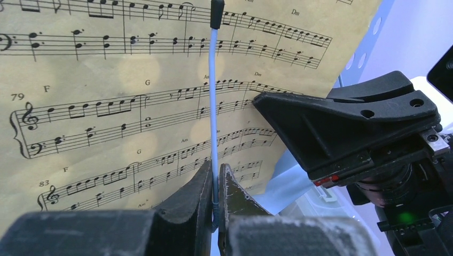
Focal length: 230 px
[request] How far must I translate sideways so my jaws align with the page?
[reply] Left: 6.4 cm.
